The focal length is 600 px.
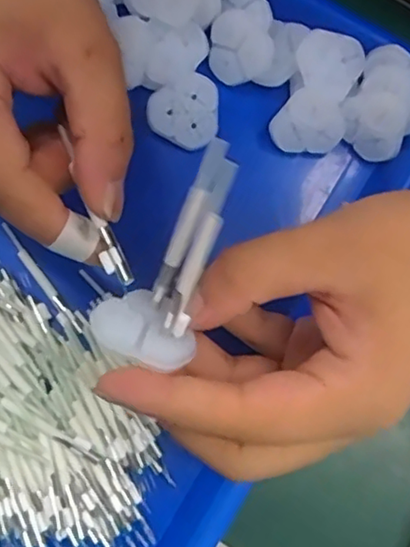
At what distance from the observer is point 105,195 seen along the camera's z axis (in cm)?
21.4

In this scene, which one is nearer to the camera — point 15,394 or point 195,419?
point 195,419

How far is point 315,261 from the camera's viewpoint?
20.4 cm

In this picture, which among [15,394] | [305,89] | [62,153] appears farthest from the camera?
[305,89]

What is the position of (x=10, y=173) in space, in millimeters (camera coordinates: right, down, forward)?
(-65, -33, 195)

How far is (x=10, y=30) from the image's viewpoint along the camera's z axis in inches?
7.83

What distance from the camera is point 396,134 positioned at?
0.30 metres

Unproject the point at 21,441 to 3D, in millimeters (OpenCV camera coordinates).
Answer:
(-83, 76, 271)

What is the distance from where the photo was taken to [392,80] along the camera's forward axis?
0.30 metres

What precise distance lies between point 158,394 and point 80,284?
0.12 m

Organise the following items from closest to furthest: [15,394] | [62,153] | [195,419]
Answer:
[195,419], [62,153], [15,394]

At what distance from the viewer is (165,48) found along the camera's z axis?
0.31 m

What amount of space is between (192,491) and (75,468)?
59 mm

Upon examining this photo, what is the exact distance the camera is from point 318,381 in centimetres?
19.4

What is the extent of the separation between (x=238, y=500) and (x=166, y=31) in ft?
0.77

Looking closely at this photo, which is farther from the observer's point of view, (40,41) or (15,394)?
(15,394)

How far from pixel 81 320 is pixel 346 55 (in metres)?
0.19

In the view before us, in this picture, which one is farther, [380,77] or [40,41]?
[380,77]

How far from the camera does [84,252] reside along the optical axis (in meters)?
0.22

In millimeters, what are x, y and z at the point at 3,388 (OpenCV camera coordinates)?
(-92, 52, 271)

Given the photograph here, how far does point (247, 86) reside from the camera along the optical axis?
32.0 cm

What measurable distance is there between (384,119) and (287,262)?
0.446 ft

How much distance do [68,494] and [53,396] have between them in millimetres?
43
